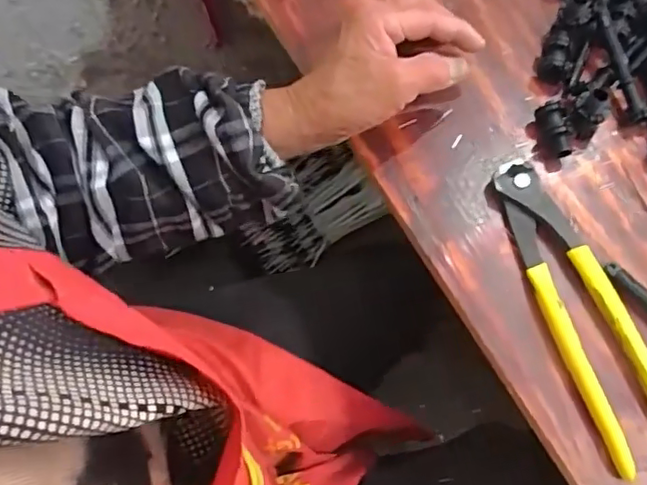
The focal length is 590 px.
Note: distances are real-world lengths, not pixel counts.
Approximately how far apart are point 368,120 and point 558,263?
0.514 feet

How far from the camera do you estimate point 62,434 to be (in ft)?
0.694

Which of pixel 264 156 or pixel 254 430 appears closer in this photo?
pixel 264 156

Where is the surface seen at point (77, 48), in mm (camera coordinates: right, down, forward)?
(-332, -268, 861)

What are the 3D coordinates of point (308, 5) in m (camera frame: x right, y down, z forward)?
(-0.009, -0.185, 0.463)

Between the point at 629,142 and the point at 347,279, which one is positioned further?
the point at 347,279

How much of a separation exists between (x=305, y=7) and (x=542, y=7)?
0.188 metres

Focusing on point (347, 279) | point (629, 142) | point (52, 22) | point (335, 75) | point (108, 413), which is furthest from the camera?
point (52, 22)

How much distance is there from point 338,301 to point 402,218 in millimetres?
309

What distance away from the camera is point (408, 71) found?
36.5cm

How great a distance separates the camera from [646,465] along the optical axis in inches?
12.96

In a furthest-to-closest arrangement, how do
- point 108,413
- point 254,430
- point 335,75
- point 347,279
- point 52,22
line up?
point 52,22 > point 347,279 > point 254,430 > point 335,75 > point 108,413

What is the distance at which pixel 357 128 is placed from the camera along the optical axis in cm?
37.7

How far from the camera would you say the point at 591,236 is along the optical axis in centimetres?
38.6

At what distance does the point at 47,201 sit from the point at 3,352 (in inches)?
6.21

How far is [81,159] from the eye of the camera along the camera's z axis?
366 mm

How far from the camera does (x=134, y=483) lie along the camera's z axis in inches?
10.25

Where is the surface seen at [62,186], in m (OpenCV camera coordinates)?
(-0.151, -0.033, 0.371)

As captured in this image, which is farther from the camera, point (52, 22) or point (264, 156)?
point (52, 22)

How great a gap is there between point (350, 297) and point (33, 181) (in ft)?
1.300

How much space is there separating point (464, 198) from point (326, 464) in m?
0.290

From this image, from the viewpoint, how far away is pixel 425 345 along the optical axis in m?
0.681

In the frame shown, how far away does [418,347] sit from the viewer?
683 mm
